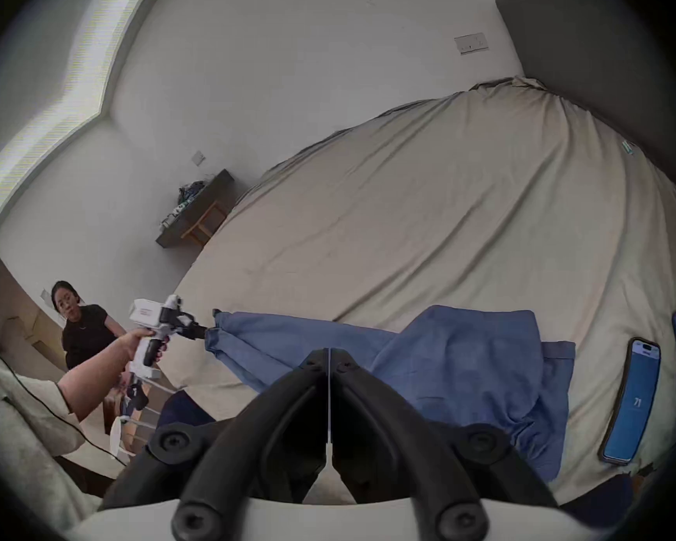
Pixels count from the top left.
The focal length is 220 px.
The distance from the camera to the point at column 455, row 181 comes out to 42.9 centimetres.
The point at column 362, row 391 has a depth from the camera of 7.3 centimetres.
The distance from the camera to the point at column 391, row 170 exceeds that to the point at column 403, row 271 by 22.9 centimetres.
The point at column 246, row 183 is at a depth of 173.1 centimetres.
